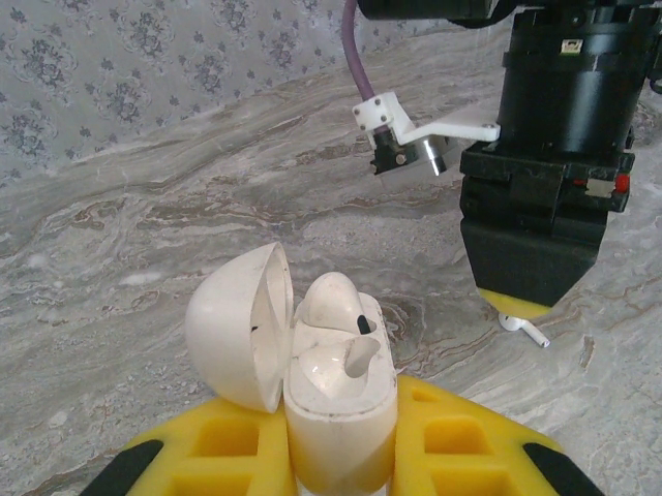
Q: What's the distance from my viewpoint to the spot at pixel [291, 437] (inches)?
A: 3 in
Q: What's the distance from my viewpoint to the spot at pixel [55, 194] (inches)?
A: 17 in
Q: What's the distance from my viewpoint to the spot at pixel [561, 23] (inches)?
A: 6 in
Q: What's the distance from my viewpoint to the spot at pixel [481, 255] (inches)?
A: 8 in
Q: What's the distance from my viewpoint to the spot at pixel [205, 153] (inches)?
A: 18 in
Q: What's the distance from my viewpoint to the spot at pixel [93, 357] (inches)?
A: 11 in
